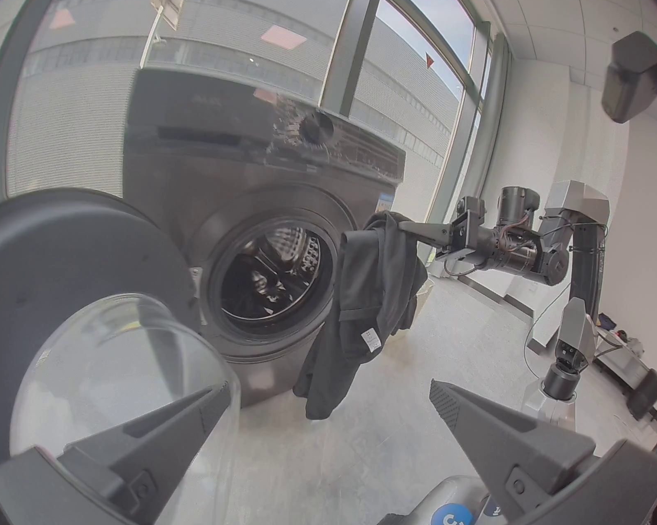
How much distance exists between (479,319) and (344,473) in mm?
1711

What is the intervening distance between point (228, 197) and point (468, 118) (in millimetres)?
2426

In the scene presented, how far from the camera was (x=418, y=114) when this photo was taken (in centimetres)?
137.4

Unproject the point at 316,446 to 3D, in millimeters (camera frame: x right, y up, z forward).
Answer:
(-37, -568, 522)

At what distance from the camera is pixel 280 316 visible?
0.593m

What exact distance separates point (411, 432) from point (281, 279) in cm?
77.1

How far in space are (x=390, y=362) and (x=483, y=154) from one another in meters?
2.188

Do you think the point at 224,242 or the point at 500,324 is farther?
the point at 500,324

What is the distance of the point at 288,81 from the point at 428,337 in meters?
1.595

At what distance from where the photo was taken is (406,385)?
82.2cm

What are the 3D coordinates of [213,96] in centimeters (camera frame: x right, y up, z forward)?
(-15.7, 23.4, 23.2)

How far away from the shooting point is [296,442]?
520mm

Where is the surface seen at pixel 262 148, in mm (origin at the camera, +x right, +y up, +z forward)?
(-101, 180, 306)

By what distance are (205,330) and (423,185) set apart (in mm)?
1993

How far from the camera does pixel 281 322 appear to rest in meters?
0.583

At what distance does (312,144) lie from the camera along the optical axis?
349 millimetres

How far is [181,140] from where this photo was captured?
23.5 cm

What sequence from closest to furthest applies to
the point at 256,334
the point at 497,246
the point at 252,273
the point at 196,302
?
the point at 497,246 < the point at 196,302 < the point at 256,334 < the point at 252,273

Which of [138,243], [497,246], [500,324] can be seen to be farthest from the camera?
[500,324]

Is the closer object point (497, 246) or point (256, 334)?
point (497, 246)

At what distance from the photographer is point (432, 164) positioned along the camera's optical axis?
1.761 metres

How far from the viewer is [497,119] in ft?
5.324

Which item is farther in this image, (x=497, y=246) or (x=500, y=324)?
(x=500, y=324)
